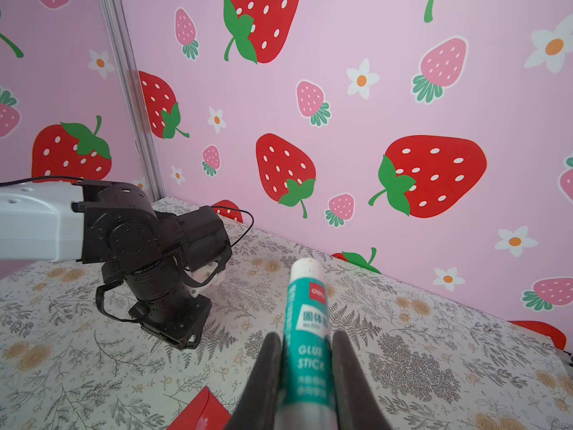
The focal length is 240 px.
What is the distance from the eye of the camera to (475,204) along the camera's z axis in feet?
1.41

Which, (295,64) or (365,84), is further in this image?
(295,64)

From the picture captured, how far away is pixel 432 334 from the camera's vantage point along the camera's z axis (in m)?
0.46

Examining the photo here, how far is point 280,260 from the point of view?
619 millimetres

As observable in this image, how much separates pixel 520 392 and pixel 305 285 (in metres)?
0.54

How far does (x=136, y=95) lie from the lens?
0.72m

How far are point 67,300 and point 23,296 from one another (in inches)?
3.44

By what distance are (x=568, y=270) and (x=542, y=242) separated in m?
0.07

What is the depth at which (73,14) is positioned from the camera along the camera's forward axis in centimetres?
57.4

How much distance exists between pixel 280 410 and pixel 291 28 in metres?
0.55

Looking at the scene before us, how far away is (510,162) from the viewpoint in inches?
14.99

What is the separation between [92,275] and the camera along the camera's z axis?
56.5cm

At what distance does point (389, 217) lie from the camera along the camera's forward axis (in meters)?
0.52

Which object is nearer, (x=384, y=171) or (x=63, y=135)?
(x=384, y=171)

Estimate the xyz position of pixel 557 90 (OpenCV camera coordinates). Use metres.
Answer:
(0.401, -0.171, 0.320)

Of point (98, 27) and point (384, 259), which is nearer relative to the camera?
point (384, 259)

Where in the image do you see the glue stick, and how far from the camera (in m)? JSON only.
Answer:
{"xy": [306, 328], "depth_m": 0.084}

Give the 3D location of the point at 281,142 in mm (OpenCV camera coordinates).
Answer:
(-10, -162, 574)
